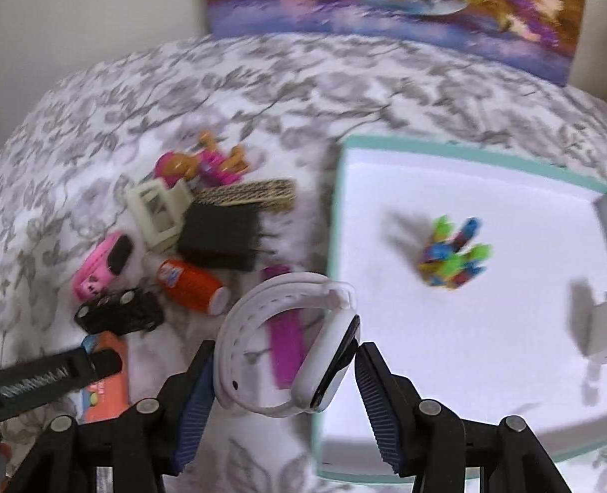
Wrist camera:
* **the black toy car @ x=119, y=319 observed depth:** 18.3 cm.
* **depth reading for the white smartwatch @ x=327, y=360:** 10.1 cm.
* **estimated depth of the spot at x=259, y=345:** 19.0 cm.
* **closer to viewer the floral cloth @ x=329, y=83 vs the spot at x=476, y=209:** The spot at x=476, y=209.
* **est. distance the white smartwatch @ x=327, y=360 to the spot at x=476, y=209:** 19.2 cm.
